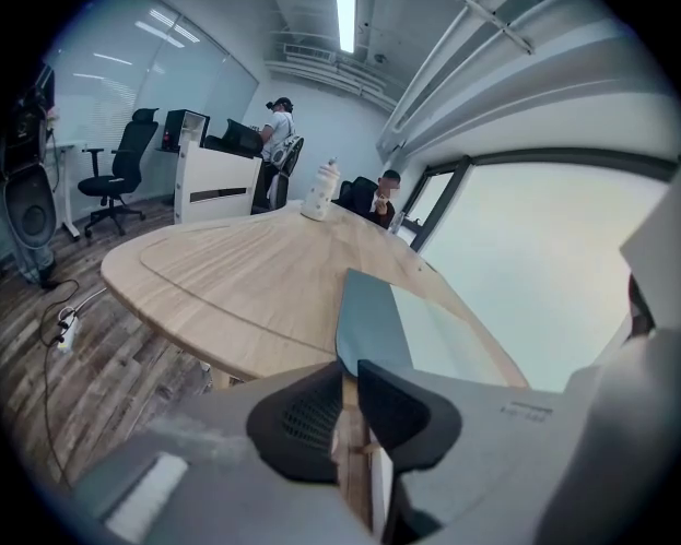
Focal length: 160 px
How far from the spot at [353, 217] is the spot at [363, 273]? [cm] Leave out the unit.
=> 79.6
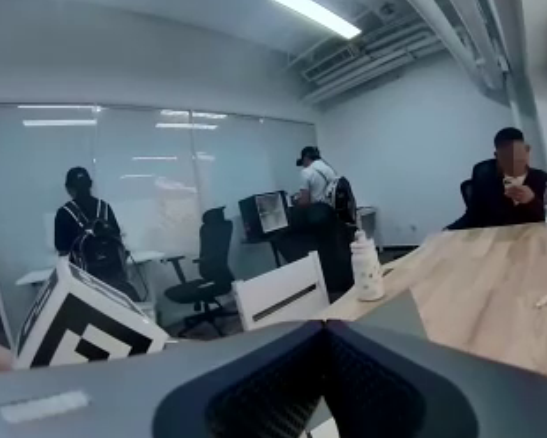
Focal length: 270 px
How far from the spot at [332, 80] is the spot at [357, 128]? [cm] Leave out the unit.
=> 85.2
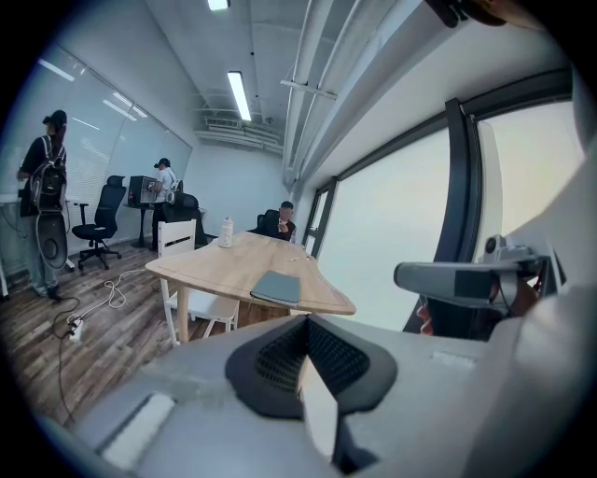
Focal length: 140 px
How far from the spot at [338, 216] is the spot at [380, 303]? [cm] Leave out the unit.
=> 114.4
